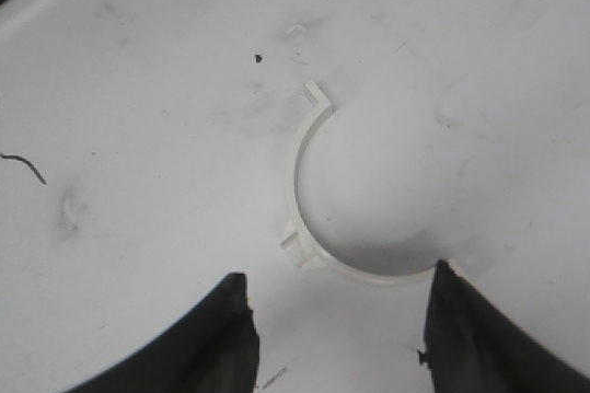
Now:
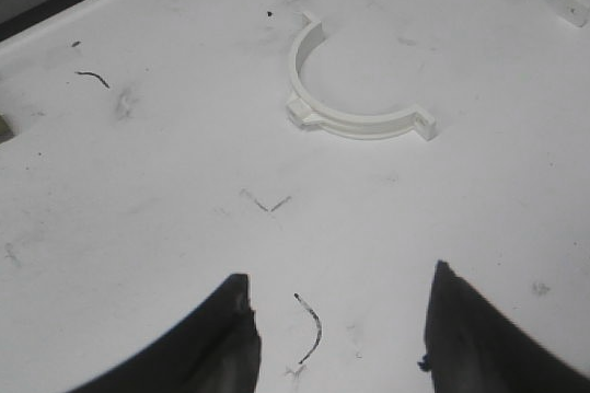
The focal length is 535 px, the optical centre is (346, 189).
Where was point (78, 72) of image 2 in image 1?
[1, 155]
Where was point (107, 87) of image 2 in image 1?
[43, 182]
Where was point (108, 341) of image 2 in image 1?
out of view
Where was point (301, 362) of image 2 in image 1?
out of view
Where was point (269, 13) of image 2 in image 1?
[258, 58]
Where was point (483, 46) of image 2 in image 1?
[550, 136]
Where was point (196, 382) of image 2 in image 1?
on the gripper
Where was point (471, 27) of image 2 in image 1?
[538, 100]
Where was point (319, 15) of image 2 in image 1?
[327, 65]
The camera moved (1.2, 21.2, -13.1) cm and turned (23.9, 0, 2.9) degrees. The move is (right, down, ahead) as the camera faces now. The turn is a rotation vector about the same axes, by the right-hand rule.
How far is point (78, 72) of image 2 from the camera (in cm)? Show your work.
Match in image 1: (1, 155)
Lens distortion: small
Without the rotation = (1, 155) rotated by (-23.9, 0, -2.9) degrees = (-19, 406)
Shift in y = 406 - 72 = 334 px
Pixels from centre = 406 - 189 = 217 px
Depth = (focal length * move down - pixels from centre * move ahead) / shift = (535 * 21.2 - 217 * (-13.1)) / 334 = (11342 - (-2842.7)) / 334 = 14184.7 / 334 = 42.5 cm
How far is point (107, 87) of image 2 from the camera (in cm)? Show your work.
Match in image 1: (43, 182)
Lens distortion: small
Without the rotation = (43, 182) rotated by (-23.9, 0, -2.9) degrees = (21, 435)
Shift in y = 435 - 87 = 348 px
Pixels from centre = 435 - 189 = 246 px
Depth = (focal length * move down - pixels from centre * move ahead) / shift = (535 * 21.2 - 246 * (-13.1)) / 348 = (11342 - (-3222.6)) / 348 = 14564.6 / 348 = 41.9 cm
